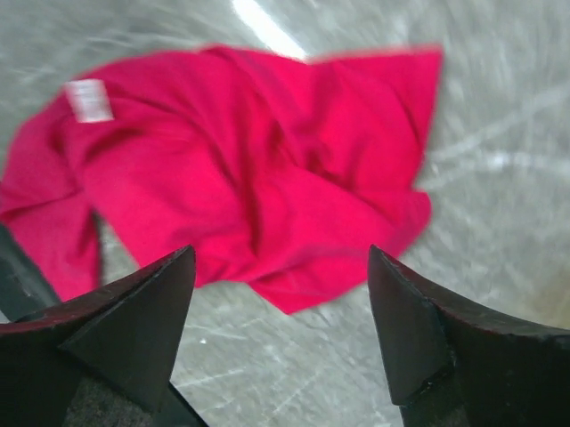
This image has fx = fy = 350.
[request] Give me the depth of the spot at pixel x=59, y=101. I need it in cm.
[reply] 39.5 cm
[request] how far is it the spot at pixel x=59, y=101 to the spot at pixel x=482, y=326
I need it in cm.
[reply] 47.0 cm
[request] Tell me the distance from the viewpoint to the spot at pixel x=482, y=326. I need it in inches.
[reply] 2.7 in
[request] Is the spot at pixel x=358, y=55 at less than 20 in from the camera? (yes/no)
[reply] yes
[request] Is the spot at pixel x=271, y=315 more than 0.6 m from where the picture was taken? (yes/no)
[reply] no
